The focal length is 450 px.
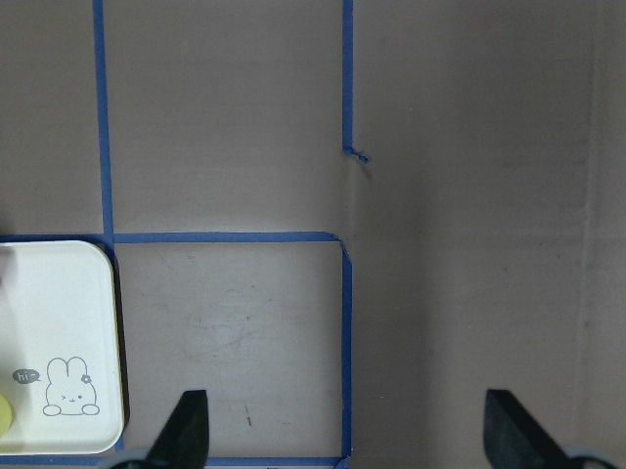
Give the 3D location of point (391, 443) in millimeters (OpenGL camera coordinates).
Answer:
(80, -218, -478)

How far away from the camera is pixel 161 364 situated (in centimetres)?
47.2

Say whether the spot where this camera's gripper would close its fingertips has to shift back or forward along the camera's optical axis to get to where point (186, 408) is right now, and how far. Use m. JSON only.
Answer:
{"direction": "back", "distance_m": 0.030}

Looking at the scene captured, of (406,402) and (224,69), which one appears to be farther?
(406,402)

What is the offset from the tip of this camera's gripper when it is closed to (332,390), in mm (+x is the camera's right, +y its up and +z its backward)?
(5, -103, -312)

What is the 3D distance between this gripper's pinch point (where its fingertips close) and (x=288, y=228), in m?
0.306

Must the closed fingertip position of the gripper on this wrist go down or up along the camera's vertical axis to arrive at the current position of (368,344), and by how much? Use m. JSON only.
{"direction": "down", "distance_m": 0.054}

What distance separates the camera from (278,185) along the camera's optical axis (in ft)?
1.482

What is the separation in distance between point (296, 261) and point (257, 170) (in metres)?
0.099

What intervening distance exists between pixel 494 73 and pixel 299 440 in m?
0.420

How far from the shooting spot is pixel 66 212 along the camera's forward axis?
45.6 cm

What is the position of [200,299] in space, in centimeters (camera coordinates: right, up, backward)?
(-11.8, -6.5, -46.4)

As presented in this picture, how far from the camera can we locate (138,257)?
1.511 feet

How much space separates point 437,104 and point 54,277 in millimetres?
422

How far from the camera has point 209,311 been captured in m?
0.466

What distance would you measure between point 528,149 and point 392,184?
0.450 ft

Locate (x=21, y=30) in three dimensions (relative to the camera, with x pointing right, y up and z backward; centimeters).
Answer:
(-28.6, 20.1, -43.9)

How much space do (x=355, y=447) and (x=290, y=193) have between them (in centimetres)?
27.6

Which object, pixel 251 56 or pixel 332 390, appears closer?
pixel 251 56

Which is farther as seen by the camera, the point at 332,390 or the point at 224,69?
the point at 332,390

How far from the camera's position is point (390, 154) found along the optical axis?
447 mm

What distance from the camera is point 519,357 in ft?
1.533

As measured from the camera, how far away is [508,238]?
45.5 cm

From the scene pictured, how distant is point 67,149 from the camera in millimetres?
450

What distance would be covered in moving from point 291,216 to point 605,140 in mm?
318
